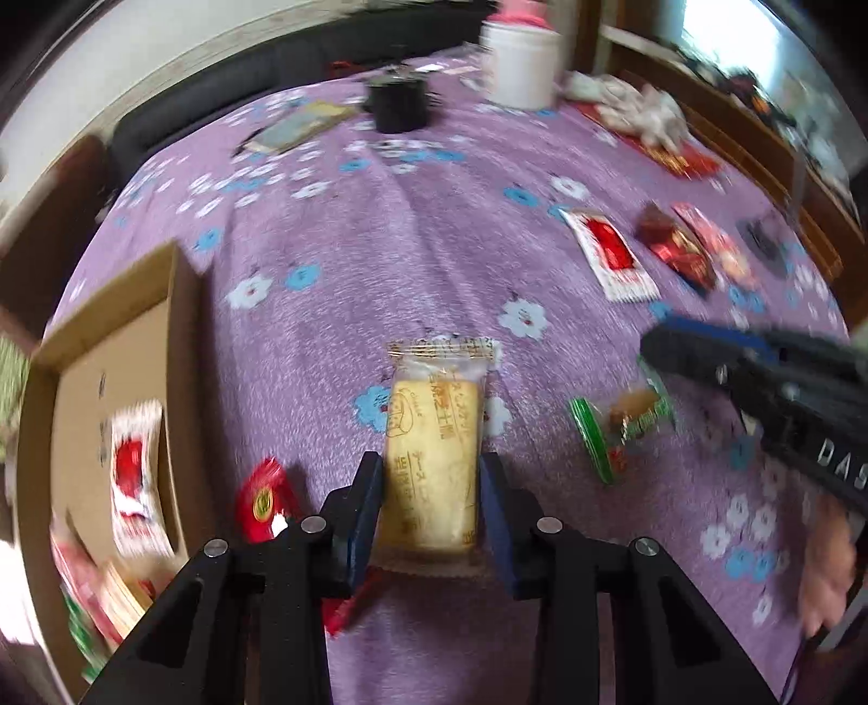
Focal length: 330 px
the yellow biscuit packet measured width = 34 millimetres
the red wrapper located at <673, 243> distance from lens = 160 millimetres
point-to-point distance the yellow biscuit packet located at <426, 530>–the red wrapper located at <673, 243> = 218 millimetres
